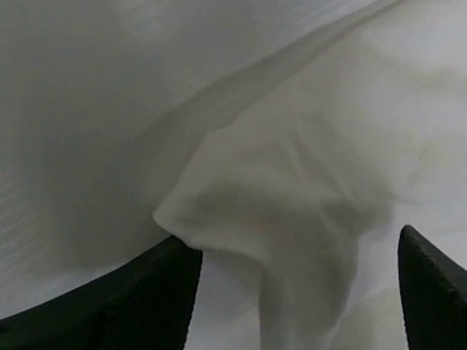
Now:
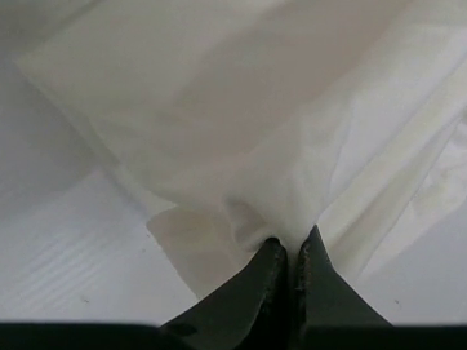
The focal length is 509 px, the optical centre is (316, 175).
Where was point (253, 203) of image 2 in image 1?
moved
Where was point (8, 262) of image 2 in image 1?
out of view
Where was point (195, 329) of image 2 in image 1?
on the gripper
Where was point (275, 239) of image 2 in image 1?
on the gripper
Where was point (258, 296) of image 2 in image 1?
on the gripper
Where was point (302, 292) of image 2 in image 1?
on the gripper
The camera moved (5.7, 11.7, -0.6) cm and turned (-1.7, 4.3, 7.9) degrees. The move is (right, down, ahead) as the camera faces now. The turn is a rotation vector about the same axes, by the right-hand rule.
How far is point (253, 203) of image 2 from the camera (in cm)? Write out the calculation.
In image 1: it moved, so can't triangulate
Depth ≈ 13.7 cm
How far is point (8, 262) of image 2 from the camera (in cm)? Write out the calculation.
In image 1: out of view, so can't triangulate
Depth ≈ 20.0 cm
